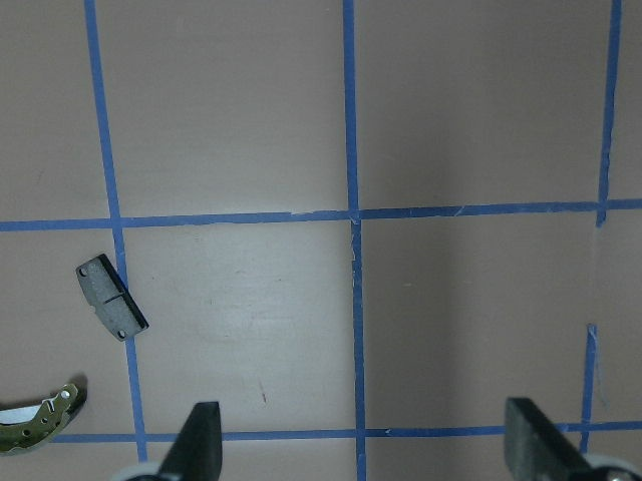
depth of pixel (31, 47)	435 millimeters
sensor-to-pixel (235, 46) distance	432 millimeters
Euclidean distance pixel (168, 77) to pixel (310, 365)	319 millimeters
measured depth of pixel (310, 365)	489 millimeters
